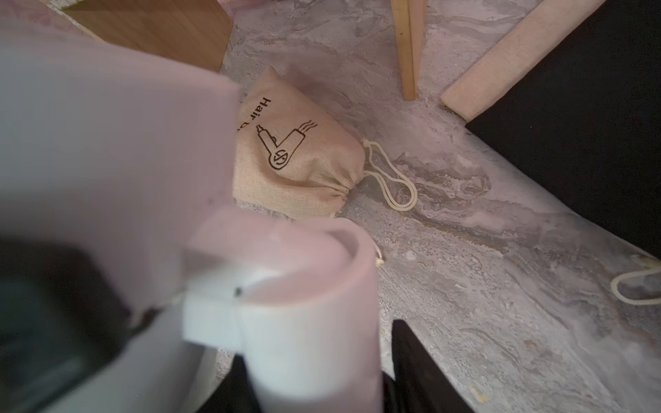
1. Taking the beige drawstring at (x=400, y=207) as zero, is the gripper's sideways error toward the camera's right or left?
Left
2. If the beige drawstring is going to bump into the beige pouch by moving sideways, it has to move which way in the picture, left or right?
Left
